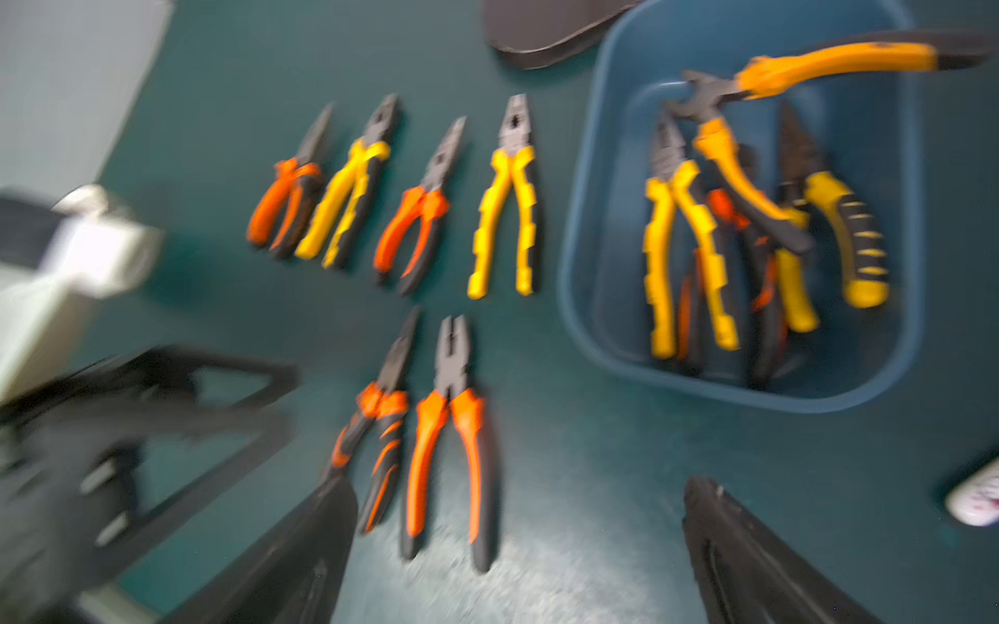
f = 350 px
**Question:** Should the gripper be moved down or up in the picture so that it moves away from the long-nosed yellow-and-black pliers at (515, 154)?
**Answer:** Down.

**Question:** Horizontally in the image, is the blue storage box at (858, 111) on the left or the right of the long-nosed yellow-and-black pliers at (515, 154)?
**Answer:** Right.

